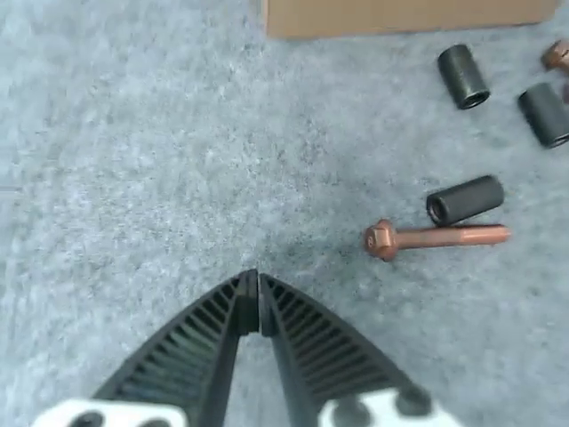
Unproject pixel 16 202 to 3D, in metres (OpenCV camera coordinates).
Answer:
(-0.128, -0.006, 0.193)

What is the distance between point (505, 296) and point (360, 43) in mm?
166

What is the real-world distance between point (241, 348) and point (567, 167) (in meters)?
0.208

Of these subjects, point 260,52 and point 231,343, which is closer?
point 231,343

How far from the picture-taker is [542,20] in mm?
262

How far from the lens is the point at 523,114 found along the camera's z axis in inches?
9.47

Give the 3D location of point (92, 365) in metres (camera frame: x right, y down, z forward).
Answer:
(-0.082, 0.065, 0.173)

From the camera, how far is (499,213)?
0.713 ft

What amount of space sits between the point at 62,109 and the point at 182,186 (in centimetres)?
7.6

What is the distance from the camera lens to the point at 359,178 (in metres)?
0.216

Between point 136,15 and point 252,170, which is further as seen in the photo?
point 136,15

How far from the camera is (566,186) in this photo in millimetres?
227

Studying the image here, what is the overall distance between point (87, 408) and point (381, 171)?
0.181 metres

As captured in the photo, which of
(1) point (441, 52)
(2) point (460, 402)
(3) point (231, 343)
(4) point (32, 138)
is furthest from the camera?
(1) point (441, 52)

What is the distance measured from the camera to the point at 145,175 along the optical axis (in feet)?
0.670

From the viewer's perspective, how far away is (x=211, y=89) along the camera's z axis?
225 millimetres

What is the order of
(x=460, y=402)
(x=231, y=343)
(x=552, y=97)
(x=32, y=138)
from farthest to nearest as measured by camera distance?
(x=552, y=97)
(x=32, y=138)
(x=460, y=402)
(x=231, y=343)

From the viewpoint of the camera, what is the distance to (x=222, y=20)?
242mm

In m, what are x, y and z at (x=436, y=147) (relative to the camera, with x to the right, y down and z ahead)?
(0.087, -0.038, 0.227)

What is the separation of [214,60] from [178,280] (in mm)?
128

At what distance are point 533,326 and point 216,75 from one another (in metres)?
0.212

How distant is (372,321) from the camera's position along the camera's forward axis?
191 mm
